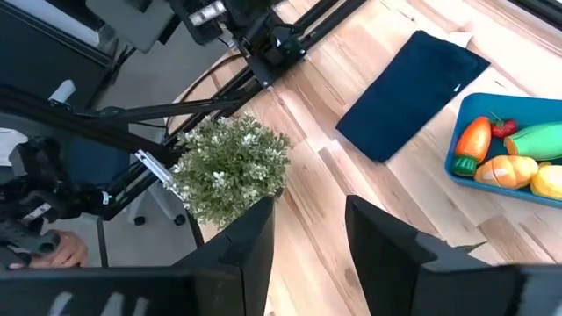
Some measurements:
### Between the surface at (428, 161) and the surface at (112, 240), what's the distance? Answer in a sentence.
A string stretched from the surface at (428, 161) to the surface at (112, 240) would measure 223.2 centimetres.

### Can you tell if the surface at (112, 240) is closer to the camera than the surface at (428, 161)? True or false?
False.

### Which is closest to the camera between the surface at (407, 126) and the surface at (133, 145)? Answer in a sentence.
Of the surface at (407, 126) and the surface at (133, 145), nearest the camera position is the surface at (407, 126).

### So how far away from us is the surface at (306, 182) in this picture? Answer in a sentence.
The surface at (306, 182) lies at roughly 55.0 centimetres from the camera.

